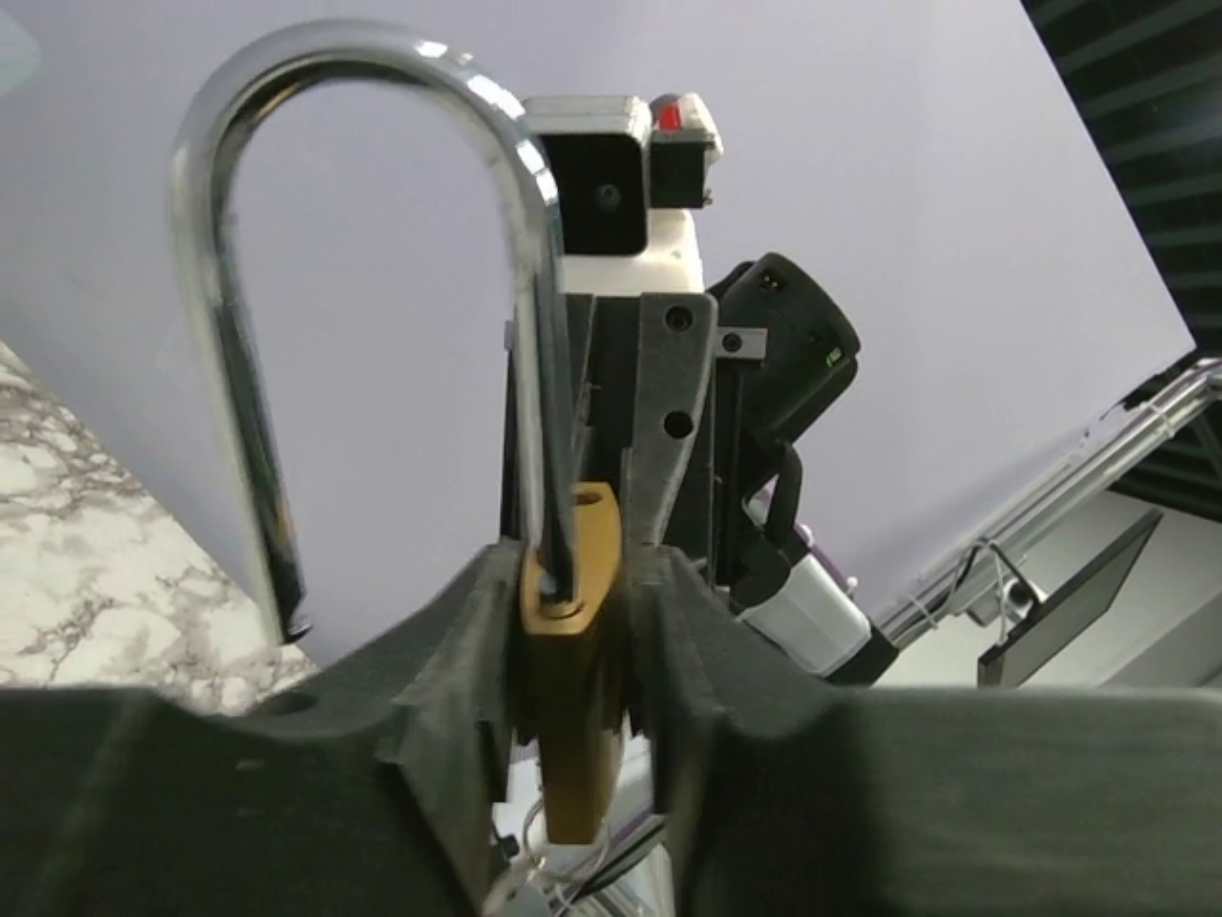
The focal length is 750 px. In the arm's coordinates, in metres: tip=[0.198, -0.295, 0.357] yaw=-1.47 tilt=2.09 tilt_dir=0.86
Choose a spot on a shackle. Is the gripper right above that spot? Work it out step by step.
Shackle: pixel (298, 58)
Where the gripper would land: below the picture
Offset right in the picture ≈ -0.067 m
Offset up in the picture ≈ -0.068 m, after correcting for the viewing angle (in raw pixels, the point is above the landing spot)
Picture right, in the arm's axes = (cos(yaw), sin(yaw)) = (cos(-1.47), sin(-1.47)) = (0.101, -0.995)
Picture up, in the arm's axes = (-sin(yaw), cos(yaw)) = (0.995, 0.101)
Move = offset right × picture right + offset up × picture up = -0.067 × (0.101, -0.995) + (-0.068) × (0.995, 0.101) = (-0.074, 0.060) m
New position = tip + move = (0.198, -0.295) + (-0.074, 0.060) = (0.124, -0.235) m
Distance to move = √((-0.074)² + 0.060²) = 0.095 m
Lined up (within 0.02 m)? 0.095 ≥ 0.02, so no
